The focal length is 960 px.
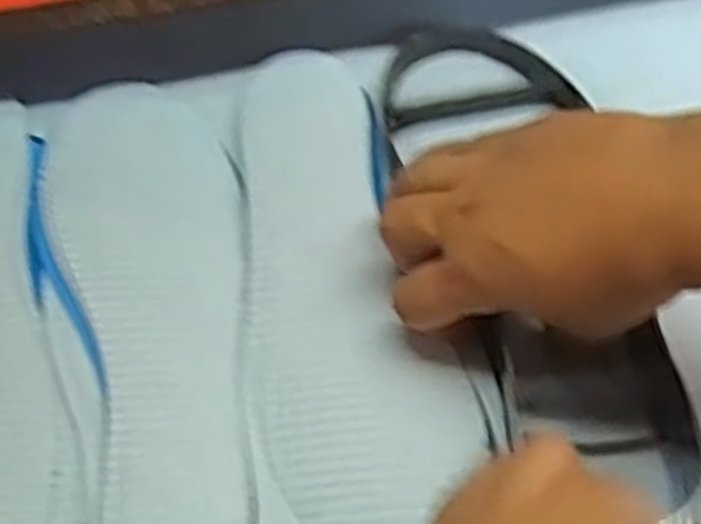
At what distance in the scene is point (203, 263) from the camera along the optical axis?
44.0cm

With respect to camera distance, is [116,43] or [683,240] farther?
[116,43]

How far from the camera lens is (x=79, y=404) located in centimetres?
41.2

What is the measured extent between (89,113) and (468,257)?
236 mm

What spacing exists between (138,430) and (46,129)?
0.173 metres

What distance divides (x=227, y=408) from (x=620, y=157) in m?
0.193

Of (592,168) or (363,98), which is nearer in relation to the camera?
(592,168)

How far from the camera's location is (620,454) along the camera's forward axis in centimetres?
38.0

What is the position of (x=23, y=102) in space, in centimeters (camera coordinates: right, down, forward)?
(-17.0, -8.3, 49.4)

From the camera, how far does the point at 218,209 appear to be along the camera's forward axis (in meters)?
0.453

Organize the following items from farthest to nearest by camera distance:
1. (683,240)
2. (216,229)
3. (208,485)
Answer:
(216,229) > (208,485) > (683,240)

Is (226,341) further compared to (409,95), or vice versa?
(409,95)

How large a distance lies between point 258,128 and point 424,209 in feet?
0.433

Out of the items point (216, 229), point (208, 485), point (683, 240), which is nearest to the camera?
point (683, 240)

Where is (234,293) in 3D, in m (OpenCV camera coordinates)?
(-0.053, 0.014, 0.436)

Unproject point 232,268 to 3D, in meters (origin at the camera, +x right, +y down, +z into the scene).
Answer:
(-0.054, 0.003, 0.441)

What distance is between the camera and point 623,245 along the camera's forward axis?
12.25 inches

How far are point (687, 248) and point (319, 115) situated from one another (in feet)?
0.727

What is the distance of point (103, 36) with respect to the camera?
1.517ft

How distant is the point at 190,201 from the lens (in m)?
0.454

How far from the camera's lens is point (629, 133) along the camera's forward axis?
323 mm

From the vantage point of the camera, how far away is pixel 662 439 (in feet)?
1.263

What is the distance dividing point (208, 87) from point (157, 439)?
0.602ft
